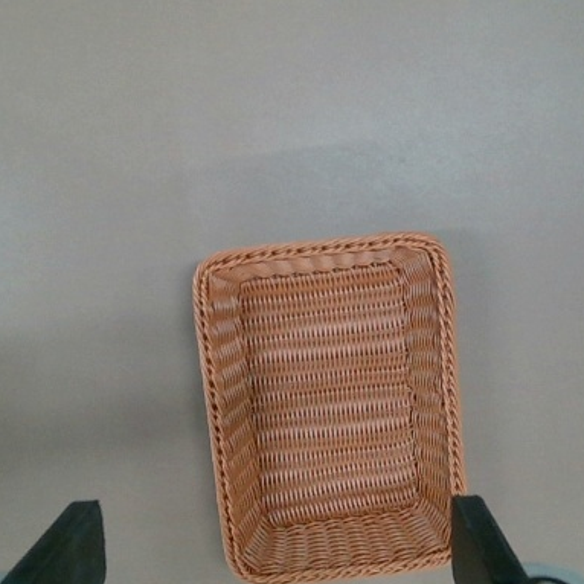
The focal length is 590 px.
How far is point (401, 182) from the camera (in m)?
0.607
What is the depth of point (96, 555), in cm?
14.5
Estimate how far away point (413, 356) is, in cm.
61.9
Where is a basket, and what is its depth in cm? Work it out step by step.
Location: (330, 348)
Endpoints: (318, 243), (351, 577)
Size in the image = sqrt((351 - 318)^2 + (577 - 243)^2) = 336 px
Physical size: about 32.7 cm
Depth = focal length * physical size / size in the image = 590 * 32.7 / 336 = 57.4 cm
